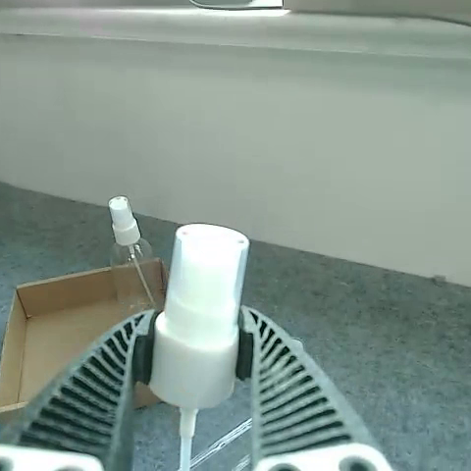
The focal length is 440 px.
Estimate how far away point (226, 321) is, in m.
0.113
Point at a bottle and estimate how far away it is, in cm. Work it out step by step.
Pixel: (131, 260)
Opposite edges: (110, 258), (152, 250)
Size in the image = sqrt((152 - 110)^2 + (258 - 250)^2) = 43 px
Real size ≈ 4.0 cm
Distance from the camera = focal length * real size / size in the image = 440 * 4.0 / 43 = 40.9 cm
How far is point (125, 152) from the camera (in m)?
0.586
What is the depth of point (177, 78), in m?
0.493
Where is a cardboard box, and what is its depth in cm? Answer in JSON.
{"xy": [60, 314], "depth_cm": 47.3}
